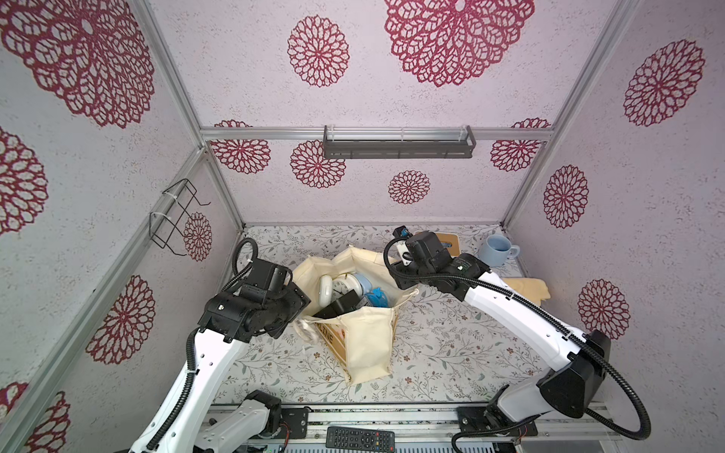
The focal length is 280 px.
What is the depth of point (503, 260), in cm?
109.5
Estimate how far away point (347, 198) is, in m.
1.174
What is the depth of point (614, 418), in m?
0.760
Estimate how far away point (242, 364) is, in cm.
85.8
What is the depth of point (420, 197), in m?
1.185
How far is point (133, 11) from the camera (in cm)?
68.3
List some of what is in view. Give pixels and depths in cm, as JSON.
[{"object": "black remote control", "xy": [378, 441], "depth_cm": 71.9}]
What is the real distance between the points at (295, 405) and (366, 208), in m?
0.782
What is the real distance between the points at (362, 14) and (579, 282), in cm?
98.7
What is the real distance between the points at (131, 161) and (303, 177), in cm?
53.8
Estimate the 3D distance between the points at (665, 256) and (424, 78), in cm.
74.7
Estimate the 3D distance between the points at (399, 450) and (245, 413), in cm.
40.3
